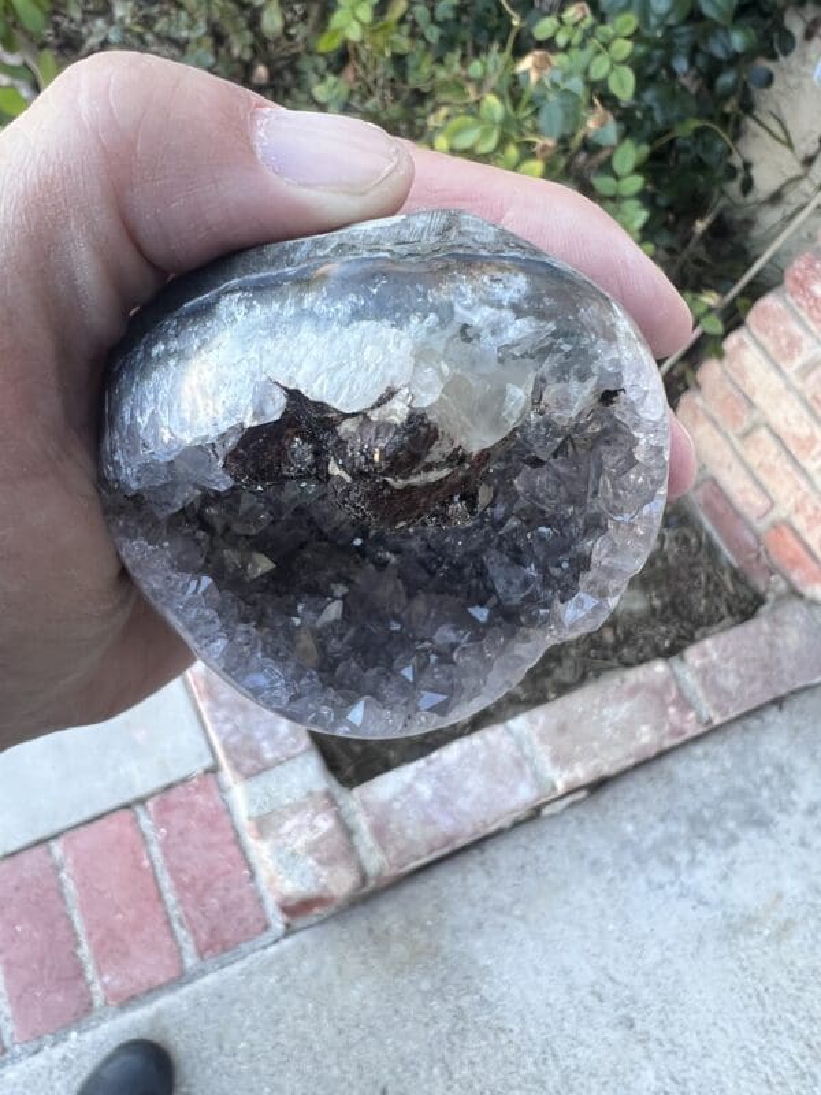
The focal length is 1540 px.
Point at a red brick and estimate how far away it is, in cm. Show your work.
Location: (121, 906)
Edge pixels: (99, 820), (142, 991)
Span in pixels = √((142 - 99)² + (991 - 820)²) = 176 px
Actual span ≈ 18.0 cm
Depth = focal length · actual span / span in pixels = 1540 · 18.0 / 176 = 157.5 cm
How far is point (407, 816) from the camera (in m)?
1.57
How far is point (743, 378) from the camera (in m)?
1.69
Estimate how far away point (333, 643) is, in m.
1.08
